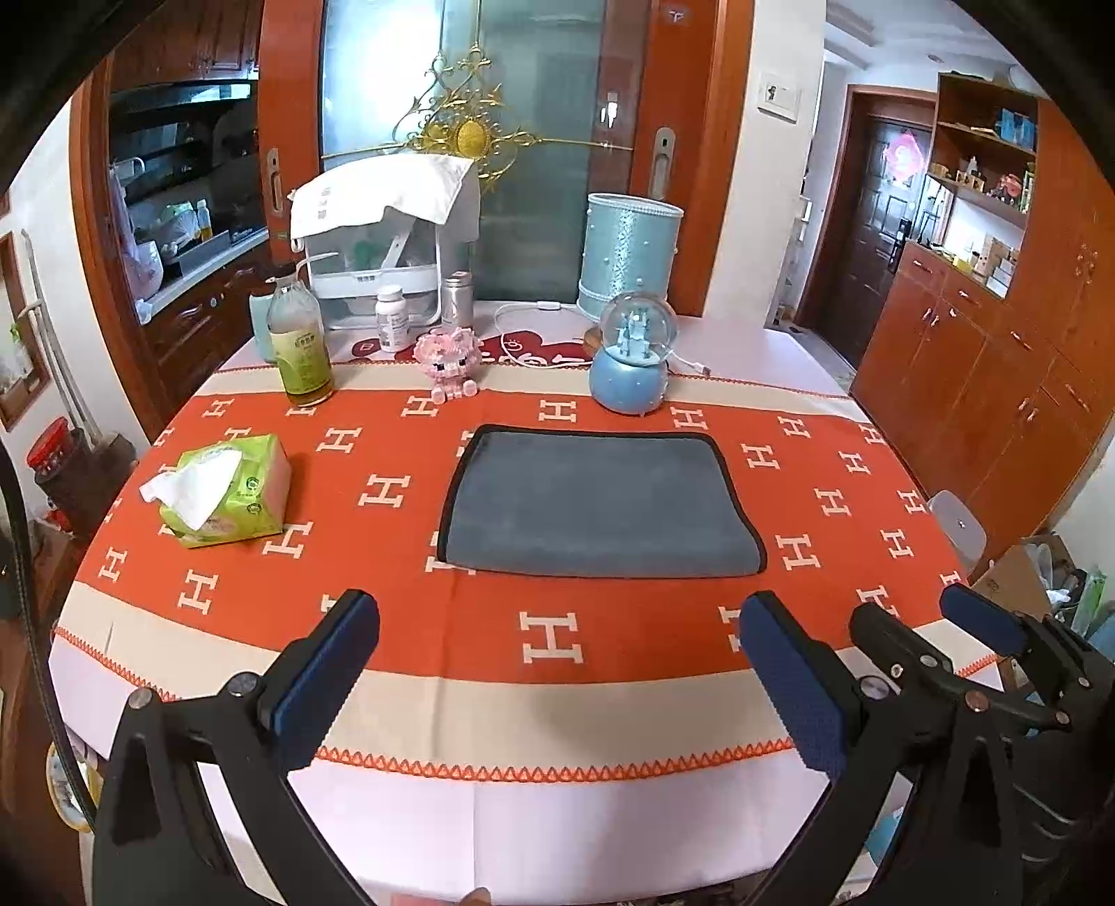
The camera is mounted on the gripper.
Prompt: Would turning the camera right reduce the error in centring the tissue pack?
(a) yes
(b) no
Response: b

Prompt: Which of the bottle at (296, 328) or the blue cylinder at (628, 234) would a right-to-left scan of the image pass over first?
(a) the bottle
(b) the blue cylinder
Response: b

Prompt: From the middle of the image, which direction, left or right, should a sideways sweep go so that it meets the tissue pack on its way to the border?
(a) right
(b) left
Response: b

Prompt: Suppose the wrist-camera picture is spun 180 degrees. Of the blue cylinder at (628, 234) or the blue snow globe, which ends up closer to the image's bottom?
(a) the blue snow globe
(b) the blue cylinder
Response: b

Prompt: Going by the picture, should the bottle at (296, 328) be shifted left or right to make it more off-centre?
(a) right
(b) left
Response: b

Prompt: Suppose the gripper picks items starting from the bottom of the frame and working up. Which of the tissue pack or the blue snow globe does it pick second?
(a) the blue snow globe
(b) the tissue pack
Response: a

